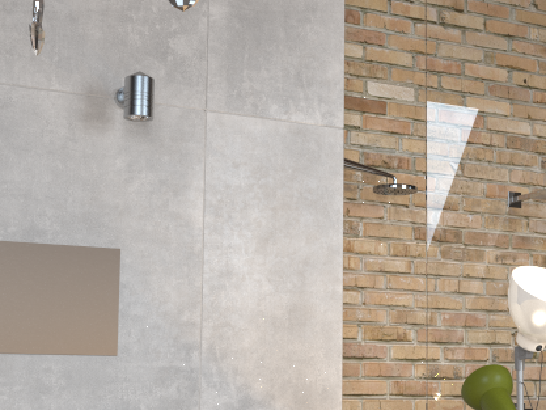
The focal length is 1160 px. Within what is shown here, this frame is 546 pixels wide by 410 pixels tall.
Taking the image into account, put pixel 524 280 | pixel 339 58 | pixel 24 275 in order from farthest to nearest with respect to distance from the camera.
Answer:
pixel 339 58
pixel 24 275
pixel 524 280

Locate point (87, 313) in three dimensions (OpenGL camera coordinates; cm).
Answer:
(-64, -38, -410)

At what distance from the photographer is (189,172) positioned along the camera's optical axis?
434 centimetres

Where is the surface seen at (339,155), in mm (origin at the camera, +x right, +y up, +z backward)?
(265, 196, -4601)

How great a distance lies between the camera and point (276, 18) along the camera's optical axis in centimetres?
458

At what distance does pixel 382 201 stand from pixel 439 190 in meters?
1.12

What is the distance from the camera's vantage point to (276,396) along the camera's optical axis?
171 inches

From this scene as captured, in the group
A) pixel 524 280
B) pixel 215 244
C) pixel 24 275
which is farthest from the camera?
pixel 215 244

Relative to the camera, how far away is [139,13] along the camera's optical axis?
14.3ft

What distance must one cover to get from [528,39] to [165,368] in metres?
1.79

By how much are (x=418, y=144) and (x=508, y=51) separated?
1084 millimetres

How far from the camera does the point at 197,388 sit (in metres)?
4.22

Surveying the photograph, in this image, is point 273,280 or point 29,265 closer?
point 29,265

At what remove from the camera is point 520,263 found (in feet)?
13.5

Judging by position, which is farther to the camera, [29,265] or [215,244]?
[215,244]

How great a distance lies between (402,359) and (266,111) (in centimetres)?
132

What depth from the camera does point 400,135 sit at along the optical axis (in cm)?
524

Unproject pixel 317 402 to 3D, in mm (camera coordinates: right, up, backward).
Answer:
(169, -754, -4406)

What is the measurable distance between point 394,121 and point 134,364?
1.76 metres

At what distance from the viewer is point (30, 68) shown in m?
4.16

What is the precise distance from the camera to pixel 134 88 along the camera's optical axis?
4.07 metres

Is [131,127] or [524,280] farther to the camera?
[131,127]

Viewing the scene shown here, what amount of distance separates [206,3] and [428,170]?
1.11 metres
